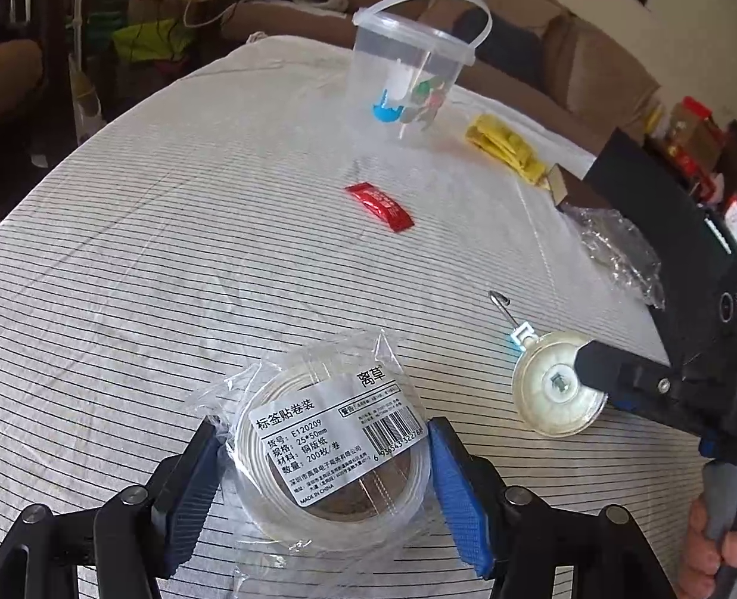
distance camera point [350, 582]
9.7 cm
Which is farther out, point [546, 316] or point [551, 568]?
point [546, 316]
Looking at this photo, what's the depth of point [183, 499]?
6.4 cm
